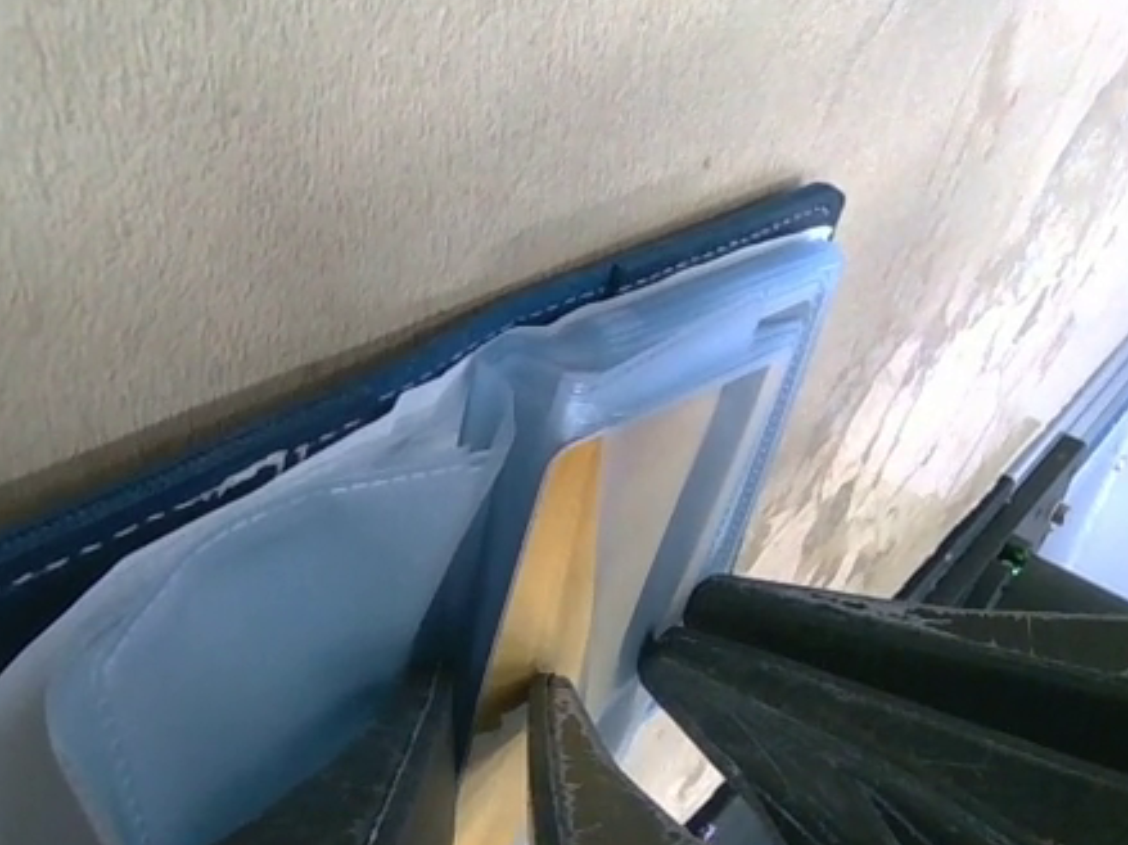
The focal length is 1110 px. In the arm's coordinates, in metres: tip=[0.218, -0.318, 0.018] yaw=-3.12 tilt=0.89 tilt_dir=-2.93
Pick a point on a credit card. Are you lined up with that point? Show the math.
Credit card: at (556, 561)
Going straight down, the gripper lands at: (492, 694)
Offset right in the picture ≈ 0.009 m
Offset up in the picture ≈ 0.020 m
Picture right, in the arm's axes = (cos(yaw), sin(yaw)) = (cos(-3.12), sin(-3.12)) = (-1.000, -0.022)
Picture up, in the arm's axes = (-sin(yaw), cos(yaw)) = (0.022, -1.000)
Move = offset right × picture right + offset up × picture up = 0.009 × (-1.000, -0.022) + 0.020 × (0.022, -1.000) = (-0.009, -0.020) m
Goal = tip + move = (0.218, -0.318) + (-0.009, -0.020) = (0.209, -0.338) m
Length of the move = √((-0.009)² + (-0.020)²) = 0.022 m
Lined up (within 0.02 m)? 0.022 ≥ 0.02, so no
